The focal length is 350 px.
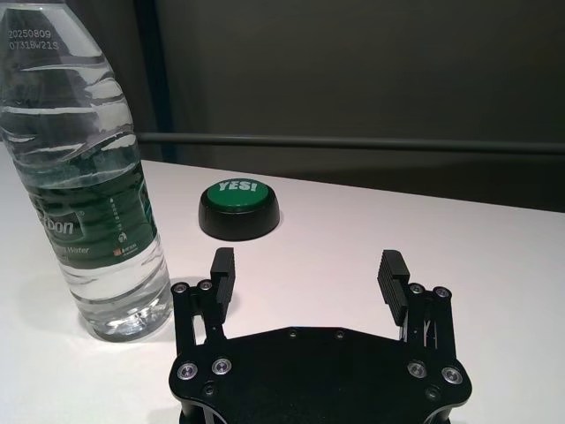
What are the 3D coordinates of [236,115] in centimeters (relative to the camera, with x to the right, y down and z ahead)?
(-12.8, -26.6, 92.0)

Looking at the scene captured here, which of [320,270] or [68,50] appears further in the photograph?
[320,270]

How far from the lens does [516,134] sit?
850mm

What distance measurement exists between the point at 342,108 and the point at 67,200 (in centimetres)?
78.3

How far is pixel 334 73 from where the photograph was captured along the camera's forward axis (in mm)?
832

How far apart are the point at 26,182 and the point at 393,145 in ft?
2.29

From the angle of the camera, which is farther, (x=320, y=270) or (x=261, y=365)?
(x=320, y=270)

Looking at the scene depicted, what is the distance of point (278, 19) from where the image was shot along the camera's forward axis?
788 mm

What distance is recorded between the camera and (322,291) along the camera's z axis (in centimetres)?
28.7

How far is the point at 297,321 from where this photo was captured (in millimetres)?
260

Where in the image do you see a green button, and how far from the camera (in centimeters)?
[239,209], 34.0 centimeters

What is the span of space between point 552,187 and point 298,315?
960mm

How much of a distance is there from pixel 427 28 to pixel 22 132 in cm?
82.6

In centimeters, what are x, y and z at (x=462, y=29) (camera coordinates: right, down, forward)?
(38.6, -40.5, 75.0)

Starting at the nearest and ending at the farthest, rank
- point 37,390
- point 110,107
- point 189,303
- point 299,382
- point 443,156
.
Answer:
point 299,382, point 189,303, point 110,107, point 37,390, point 443,156

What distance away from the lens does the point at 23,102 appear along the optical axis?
0.521 feet

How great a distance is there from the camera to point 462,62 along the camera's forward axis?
0.78 m

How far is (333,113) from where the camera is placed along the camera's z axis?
88.4cm
